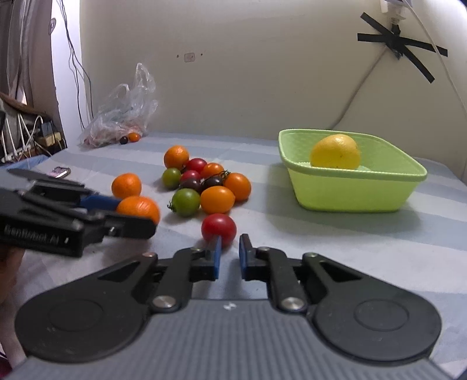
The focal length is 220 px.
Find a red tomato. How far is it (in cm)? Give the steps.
Pixel: (221, 224)
Edges: (202, 223), (235, 234)
Apparent span = sqrt((235 - 202)**2 + (234 - 223)**2) = 35 px
Physical span ~ 2.7 cm
Depth = focal length * physical span / apparent span = 220 * 2.7 / 35 = 17.0 cm
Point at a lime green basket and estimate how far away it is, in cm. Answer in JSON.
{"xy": [388, 176], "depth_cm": 15.6}
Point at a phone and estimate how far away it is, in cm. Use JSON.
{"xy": [60, 172], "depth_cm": 36.7}
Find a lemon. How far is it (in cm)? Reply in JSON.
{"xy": [338, 150], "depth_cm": 21.7}
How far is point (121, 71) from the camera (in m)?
0.599
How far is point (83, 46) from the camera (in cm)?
61.8
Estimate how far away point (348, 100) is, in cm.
38.3
